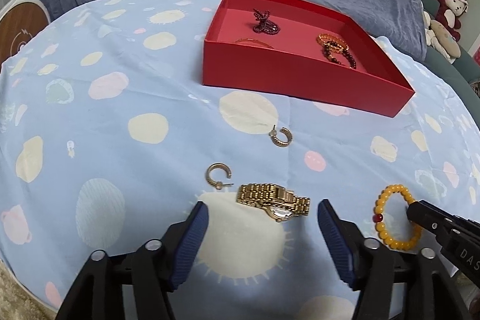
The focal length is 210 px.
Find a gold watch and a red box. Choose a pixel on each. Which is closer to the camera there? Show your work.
Gold watch: at (273, 200), depth ≈ 12.6 cm
Red box: at (295, 81), depth ≈ 18.5 cm
Depths: 12.6 < 18.5
Answer: gold watch
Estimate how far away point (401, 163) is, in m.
0.188
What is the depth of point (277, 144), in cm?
16.5
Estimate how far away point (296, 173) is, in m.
0.153
